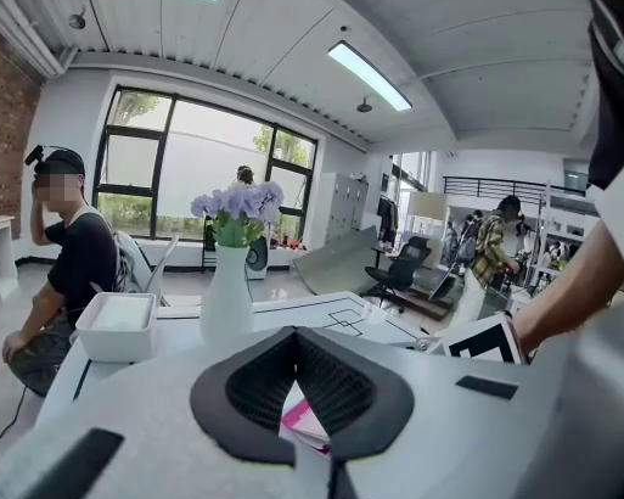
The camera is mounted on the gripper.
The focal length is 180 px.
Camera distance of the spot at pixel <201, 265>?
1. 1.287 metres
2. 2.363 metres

2

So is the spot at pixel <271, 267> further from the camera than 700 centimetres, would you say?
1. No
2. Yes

1

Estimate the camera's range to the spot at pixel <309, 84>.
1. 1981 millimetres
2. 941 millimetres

1

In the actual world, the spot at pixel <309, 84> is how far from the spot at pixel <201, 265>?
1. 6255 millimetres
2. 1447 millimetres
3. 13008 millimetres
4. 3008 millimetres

4

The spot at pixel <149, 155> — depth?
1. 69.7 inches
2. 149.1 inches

1

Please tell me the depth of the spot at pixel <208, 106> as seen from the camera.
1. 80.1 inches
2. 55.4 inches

1

